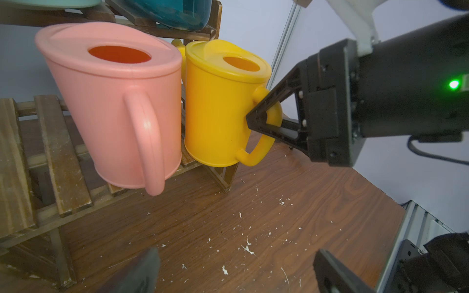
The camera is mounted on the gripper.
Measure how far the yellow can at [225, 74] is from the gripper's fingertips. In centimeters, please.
14 centimetres

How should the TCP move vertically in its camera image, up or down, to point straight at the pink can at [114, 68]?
up

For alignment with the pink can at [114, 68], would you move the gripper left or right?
left

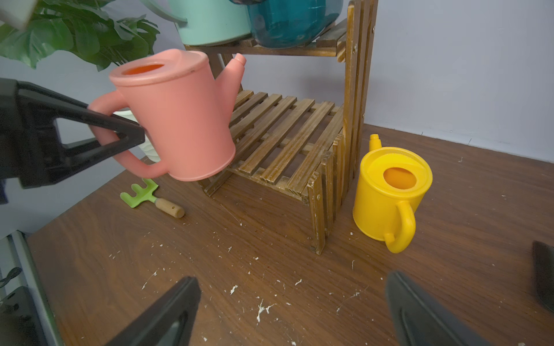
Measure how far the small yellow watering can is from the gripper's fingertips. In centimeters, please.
26 centimetres

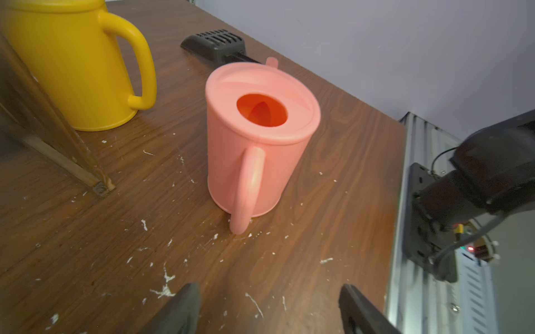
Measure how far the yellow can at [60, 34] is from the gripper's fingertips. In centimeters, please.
25 centimetres

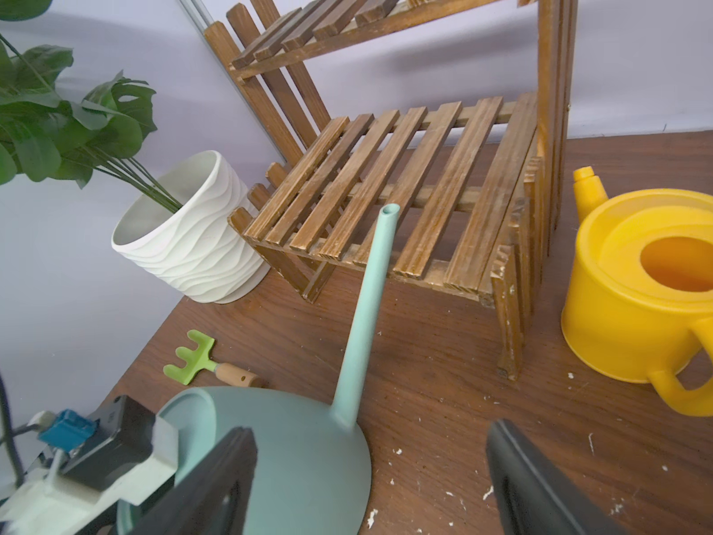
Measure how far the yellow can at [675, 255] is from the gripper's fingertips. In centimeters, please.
24 centimetres

